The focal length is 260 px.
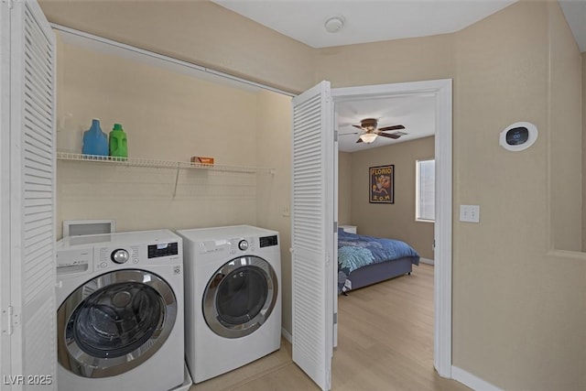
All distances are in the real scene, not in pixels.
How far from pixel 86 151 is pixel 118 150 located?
19 cm

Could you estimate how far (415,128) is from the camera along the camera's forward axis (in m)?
4.37

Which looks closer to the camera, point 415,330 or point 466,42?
point 466,42

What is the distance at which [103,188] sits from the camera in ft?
6.71

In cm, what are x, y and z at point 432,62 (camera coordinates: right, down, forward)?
(101, -96, 189)

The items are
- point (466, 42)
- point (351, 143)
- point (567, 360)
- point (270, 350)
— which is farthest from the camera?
point (351, 143)

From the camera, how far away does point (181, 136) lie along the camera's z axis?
93.9 inches

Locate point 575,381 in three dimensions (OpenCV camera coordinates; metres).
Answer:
(1.50, 0.99, 1.39)

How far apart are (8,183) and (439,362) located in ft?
8.40

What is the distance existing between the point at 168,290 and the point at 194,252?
27 cm

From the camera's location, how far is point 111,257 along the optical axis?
1487 millimetres

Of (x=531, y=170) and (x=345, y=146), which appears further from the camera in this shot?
(x=345, y=146)

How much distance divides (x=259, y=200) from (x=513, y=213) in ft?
6.71

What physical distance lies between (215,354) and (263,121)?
6.81ft

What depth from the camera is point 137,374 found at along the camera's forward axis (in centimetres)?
159

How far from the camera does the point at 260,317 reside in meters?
2.04

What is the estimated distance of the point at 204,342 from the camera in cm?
180

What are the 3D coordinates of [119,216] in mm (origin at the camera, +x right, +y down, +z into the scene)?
(-1394, 169, 2104)

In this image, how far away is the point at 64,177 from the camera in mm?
1908

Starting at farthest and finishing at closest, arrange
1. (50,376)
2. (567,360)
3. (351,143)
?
(351,143) > (567,360) > (50,376)

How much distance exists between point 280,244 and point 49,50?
1904mm

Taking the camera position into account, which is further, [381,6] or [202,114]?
[202,114]

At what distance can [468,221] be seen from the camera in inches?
70.7
